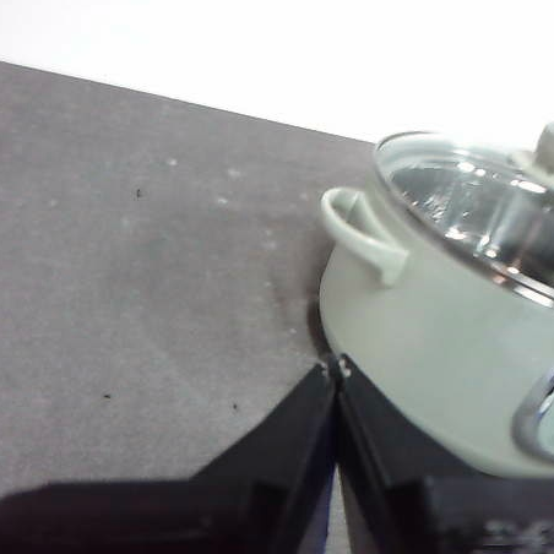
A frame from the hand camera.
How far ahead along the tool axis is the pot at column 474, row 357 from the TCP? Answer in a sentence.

Only counting the approach direction, the pot at column 474, row 357 is forward of the fingertip plane by 14.6 cm.

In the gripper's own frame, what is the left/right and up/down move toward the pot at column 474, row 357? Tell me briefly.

Go 7.5 cm right and 8.1 cm down.

